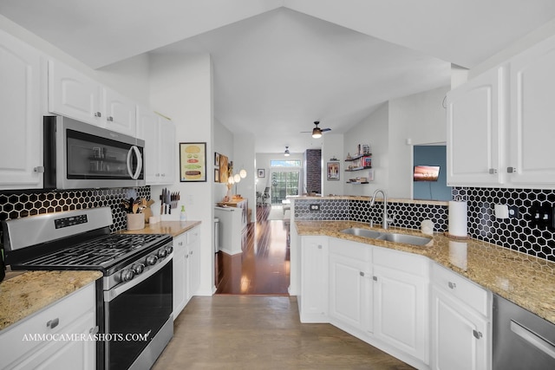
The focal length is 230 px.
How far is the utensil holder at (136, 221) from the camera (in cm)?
225.0
